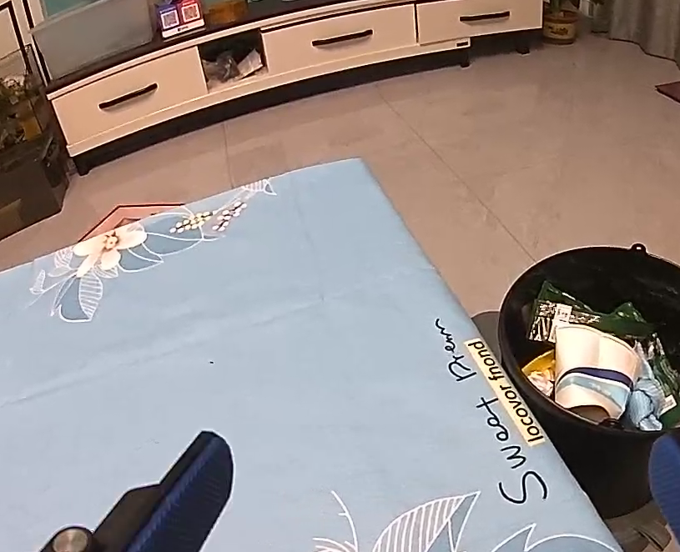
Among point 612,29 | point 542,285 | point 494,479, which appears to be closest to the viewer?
point 494,479

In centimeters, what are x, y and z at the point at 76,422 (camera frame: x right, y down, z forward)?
(-24.7, 12.8, 41.3)

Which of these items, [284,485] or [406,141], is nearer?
[284,485]

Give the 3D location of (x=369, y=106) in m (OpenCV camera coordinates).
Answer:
(0.090, -0.608, 1.778)

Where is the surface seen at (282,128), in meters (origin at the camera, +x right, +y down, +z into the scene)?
(-0.214, -0.513, 1.754)

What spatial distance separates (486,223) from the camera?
46.35 inches

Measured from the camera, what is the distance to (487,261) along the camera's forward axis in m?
1.082

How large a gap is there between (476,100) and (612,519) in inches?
62.30

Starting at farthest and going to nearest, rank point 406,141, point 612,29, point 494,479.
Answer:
point 612,29, point 406,141, point 494,479

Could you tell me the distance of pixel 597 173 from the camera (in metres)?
1.276

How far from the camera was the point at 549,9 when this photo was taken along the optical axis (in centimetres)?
205.6

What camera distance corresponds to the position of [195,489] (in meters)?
0.097

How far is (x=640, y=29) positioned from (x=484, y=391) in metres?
2.504

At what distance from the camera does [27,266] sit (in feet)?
2.043

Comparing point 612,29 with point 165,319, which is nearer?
point 165,319

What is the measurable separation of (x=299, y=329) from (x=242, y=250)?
0.144 metres

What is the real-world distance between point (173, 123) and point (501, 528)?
1890 mm

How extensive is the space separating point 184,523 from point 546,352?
41.8cm

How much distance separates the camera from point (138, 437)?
393mm

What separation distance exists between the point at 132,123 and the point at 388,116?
3.109 ft

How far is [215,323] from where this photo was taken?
47.4 centimetres

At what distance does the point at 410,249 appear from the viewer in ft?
1.657

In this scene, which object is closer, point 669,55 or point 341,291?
point 341,291
